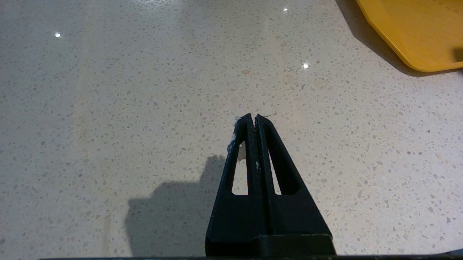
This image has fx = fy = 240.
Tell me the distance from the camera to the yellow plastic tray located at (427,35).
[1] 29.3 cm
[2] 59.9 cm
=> 1
